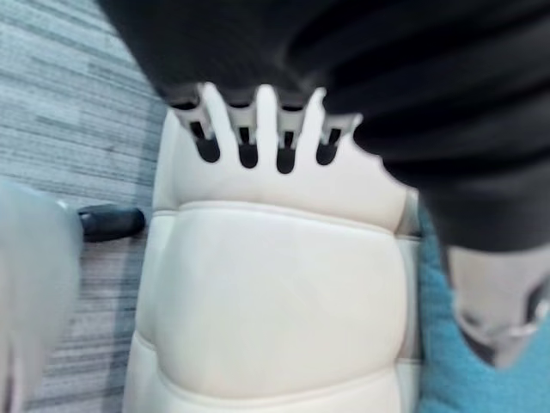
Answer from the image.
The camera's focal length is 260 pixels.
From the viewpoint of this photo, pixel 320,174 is 29.9 centimetres away.
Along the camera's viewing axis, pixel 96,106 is 49.8 centimetres out.
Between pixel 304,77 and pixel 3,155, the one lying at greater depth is pixel 3,155.
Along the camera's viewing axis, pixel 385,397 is 31.9 centimetres out.
